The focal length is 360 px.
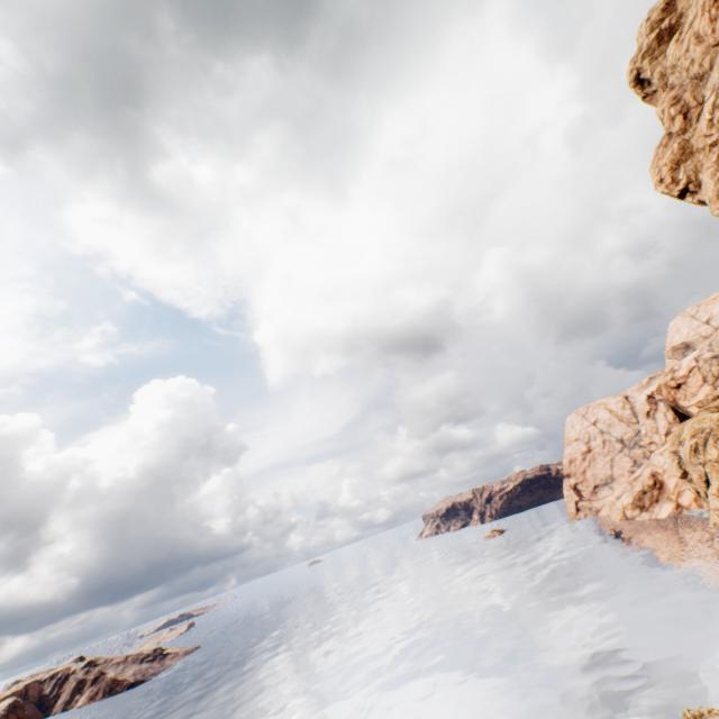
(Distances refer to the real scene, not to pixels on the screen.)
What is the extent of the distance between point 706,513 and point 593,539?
1918 cm

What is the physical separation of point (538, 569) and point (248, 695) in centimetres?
5400

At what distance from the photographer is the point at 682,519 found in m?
64.8

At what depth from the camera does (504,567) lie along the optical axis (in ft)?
251

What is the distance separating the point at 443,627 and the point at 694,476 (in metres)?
49.7

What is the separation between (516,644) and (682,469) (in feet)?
153

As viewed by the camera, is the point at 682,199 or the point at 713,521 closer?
the point at 682,199

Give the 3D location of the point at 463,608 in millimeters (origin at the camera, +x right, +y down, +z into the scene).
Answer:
(17606, 42159, 60906)

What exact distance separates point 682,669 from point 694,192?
115 ft

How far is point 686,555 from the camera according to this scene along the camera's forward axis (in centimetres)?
4881

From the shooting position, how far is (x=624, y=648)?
3350 centimetres

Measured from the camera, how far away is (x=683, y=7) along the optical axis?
74.2 feet

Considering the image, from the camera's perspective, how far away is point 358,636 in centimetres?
6656

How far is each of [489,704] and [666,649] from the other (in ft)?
53.0

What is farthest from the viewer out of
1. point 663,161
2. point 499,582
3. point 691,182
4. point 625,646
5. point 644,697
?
point 499,582

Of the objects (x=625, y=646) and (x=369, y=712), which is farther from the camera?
(x=369, y=712)

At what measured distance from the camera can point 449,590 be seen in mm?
74938

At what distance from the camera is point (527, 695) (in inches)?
1256

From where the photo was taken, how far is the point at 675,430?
70000mm

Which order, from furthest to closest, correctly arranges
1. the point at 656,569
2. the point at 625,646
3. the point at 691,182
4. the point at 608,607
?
the point at 656,569, the point at 608,607, the point at 625,646, the point at 691,182

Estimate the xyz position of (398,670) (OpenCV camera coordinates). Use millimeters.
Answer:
(5023, 40260, 46594)

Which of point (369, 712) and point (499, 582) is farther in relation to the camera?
point (499, 582)

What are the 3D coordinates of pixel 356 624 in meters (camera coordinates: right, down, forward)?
(-0.59, 55.61, 75.56)
